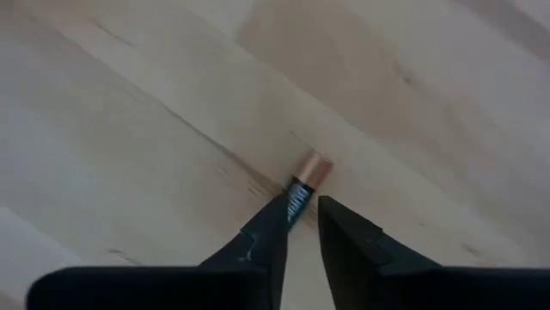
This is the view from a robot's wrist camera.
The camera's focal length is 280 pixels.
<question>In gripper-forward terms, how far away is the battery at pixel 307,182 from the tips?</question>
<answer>27 millimeters more.</answer>
